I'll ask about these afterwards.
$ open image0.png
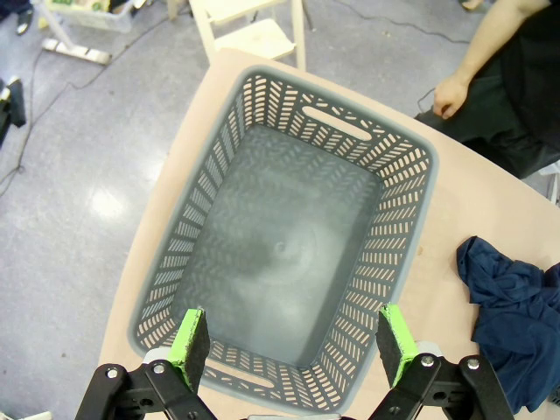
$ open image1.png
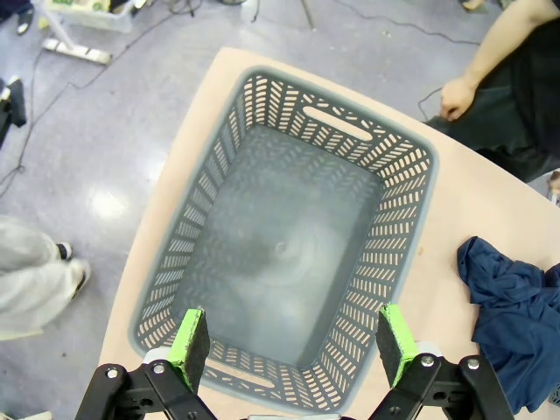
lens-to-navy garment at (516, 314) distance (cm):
37
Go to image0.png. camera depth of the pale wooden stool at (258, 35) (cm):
118
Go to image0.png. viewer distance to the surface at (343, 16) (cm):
144
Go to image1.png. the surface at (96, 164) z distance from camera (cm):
122
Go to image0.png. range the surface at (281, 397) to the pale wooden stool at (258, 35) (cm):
129
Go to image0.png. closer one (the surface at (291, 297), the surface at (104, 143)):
surface at (291, 297)
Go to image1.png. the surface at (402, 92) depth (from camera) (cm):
142
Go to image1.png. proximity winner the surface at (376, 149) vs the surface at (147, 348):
surface at (147, 348)
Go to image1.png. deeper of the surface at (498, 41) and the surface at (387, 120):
surface at (498, 41)
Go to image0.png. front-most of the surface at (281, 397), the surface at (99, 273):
surface at (281, 397)
